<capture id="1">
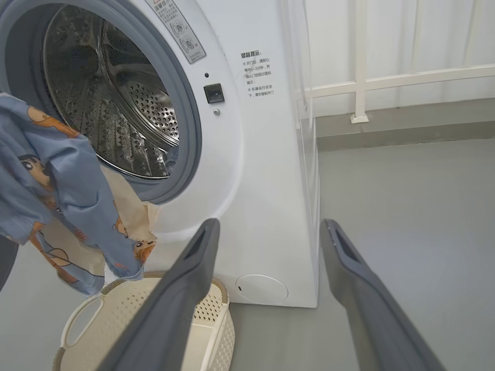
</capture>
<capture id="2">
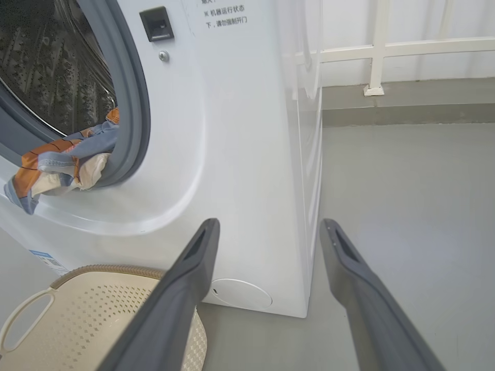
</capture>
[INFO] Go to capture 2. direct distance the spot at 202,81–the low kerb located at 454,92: 100.4 cm
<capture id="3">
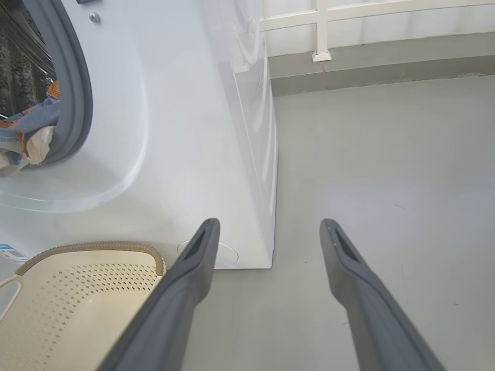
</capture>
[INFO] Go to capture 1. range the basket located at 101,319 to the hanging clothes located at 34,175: 40.8 cm
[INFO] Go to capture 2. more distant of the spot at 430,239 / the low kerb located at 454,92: the low kerb located at 454,92
